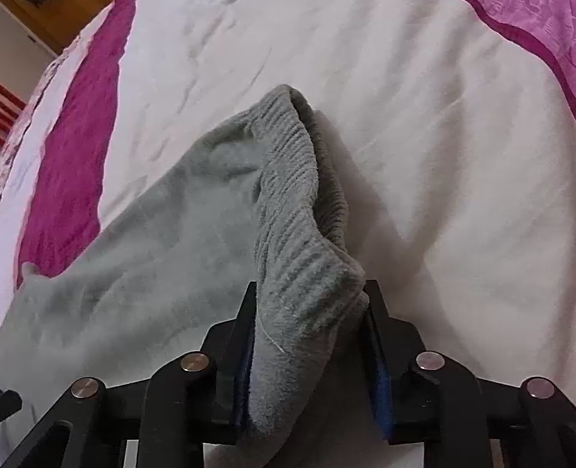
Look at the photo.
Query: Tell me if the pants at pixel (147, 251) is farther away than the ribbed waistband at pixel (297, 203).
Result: yes
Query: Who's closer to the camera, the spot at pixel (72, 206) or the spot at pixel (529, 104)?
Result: the spot at pixel (529, 104)
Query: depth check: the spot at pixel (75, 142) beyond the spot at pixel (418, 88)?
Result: yes
